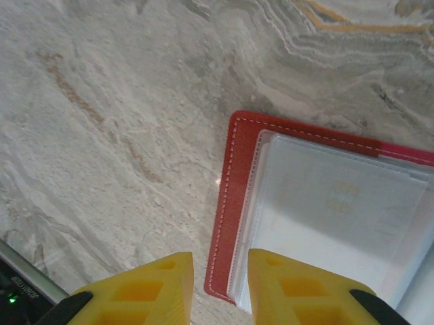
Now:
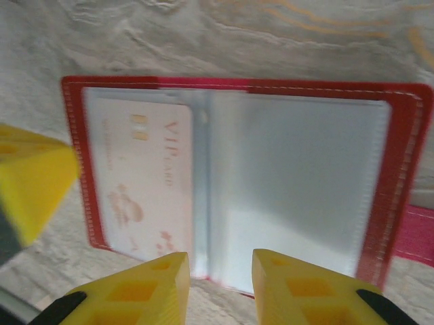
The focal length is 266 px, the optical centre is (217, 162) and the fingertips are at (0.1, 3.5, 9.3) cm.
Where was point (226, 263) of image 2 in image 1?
out of view
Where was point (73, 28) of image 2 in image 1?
[283, 62]
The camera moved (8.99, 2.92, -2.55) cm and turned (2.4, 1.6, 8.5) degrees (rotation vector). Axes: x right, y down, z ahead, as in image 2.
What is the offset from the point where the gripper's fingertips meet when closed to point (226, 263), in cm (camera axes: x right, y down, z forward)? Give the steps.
Match in image 1: out of view, so can't triangulate
Depth by eye ≈ 12.9 cm
Right of the camera = (x - centre x) × depth / focal length = (226 - 217) × 12.9 / 266 = 0.4 cm
Down from the camera = (y - centre y) × depth / focal length = (263 - 162) × 12.9 / 266 = 4.9 cm
From the fingertips = (right, down, depth) - fingertips = (0.4, 4.9, 12.9) - (0.1, 3.5, 9.3) = (0.3, 1.4, 3.6) cm
Between the fingers? no
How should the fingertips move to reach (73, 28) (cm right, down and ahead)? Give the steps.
Match in image 1: (283, 62)
Lens distortion: small
Corrected for the turn = (283, 62) rotated by (-2.4, -1.6, -8.5) degrees = (260, 67)
Disparity in x = 260 - 73 = 187 px
Pixels from centre = 260 - 217 = 43 px
Depth = (focal length × move right - pixels from centre × move ahead) / disparity = (266 × 8.99 - 43 × (-2.55)) / 187 = (2391.34 - (-109.65)) / 187 = 2500.99 / 187 = 13.4 cm
Right of the camera ≈ -7.4 cm
Down from the camera ≈ -6.9 cm
From the fingertips = (right, down, depth) - fingertips = (-7.4, -6.9, 13.4) - (0.1, 3.5, 9.3) = (-7.5, -10.4, 4.1) cm
Between the fingers? no
